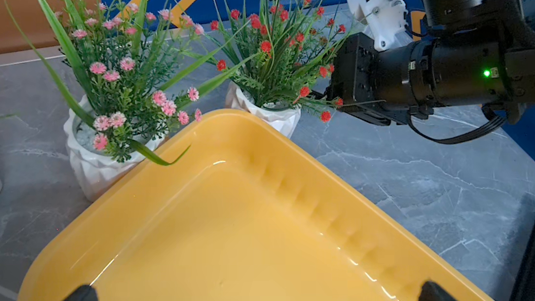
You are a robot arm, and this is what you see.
### Determine how far the end effector tips are from the shallow yellow storage box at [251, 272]. I need it in millimetres. A rough figure will do.
244 millimeters

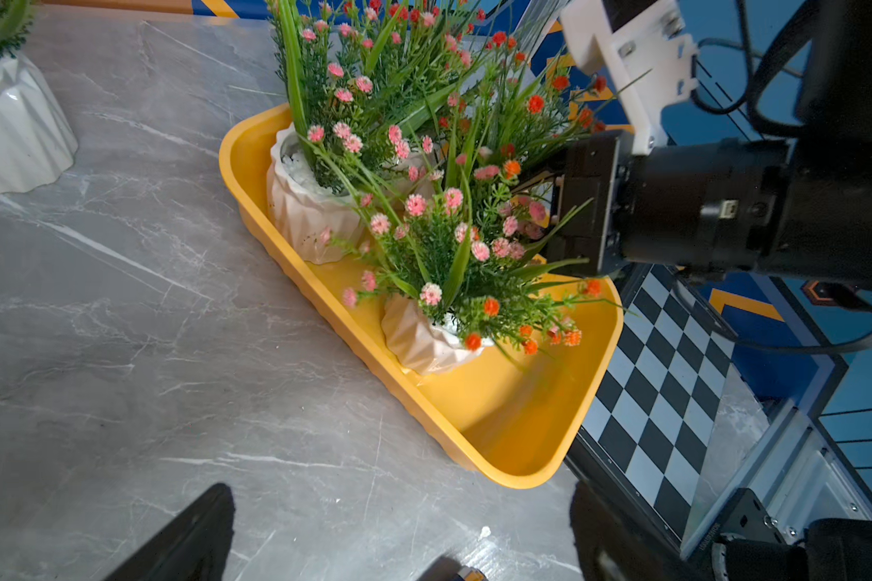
### Determine how far the end effector tips are from the shallow yellow storage box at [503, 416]. I need it in millimetres. A rough figure will do.
263 millimeters

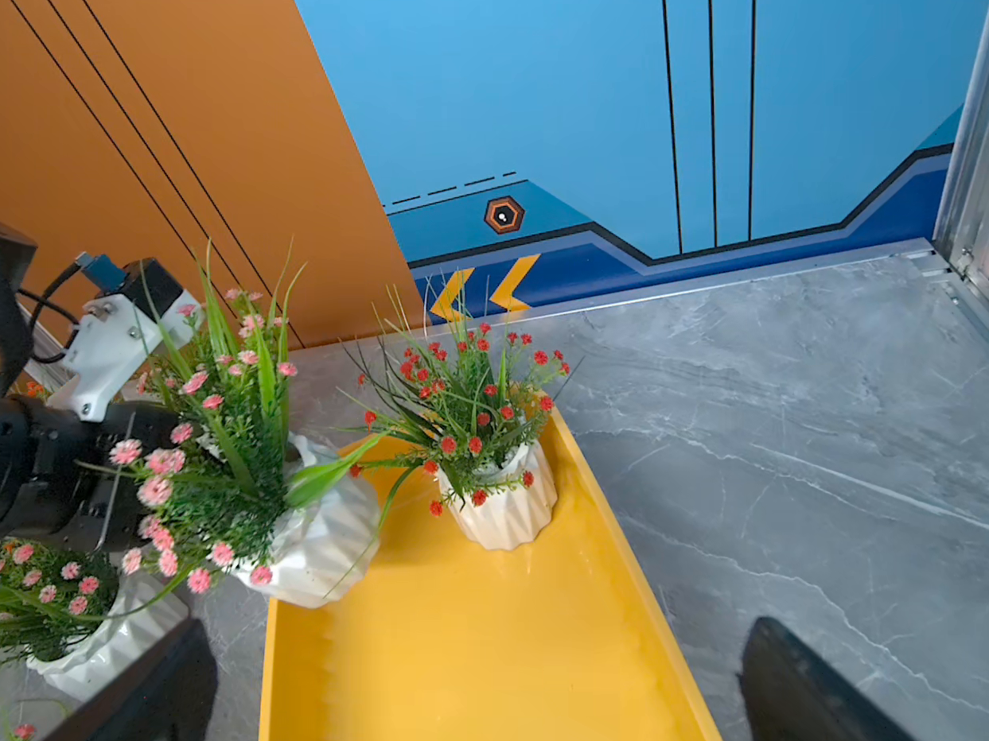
### Determine how far the end effector tips are from the shallow yellow storage box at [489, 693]. I need it in millimetres. A rough figure will do.
330 millimeters

